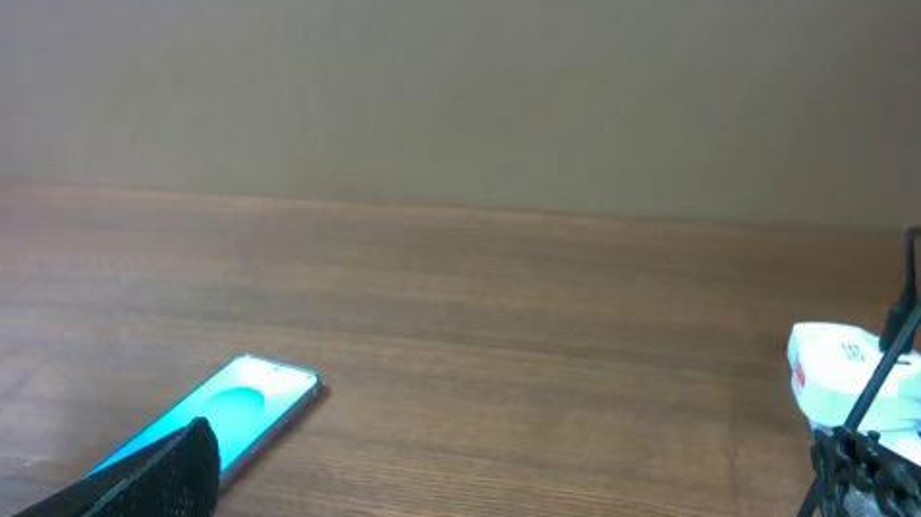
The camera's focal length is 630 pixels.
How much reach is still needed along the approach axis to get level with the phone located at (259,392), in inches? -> 9 inches.
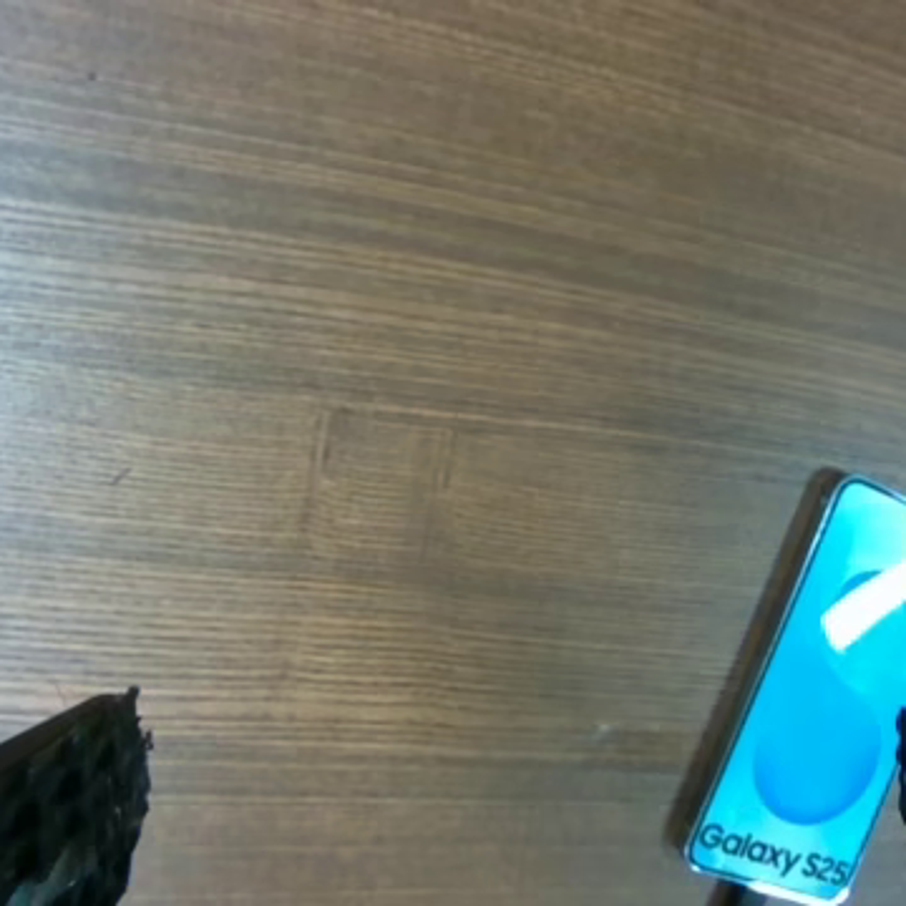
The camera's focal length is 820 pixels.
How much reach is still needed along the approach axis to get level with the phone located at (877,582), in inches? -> 7 inches.
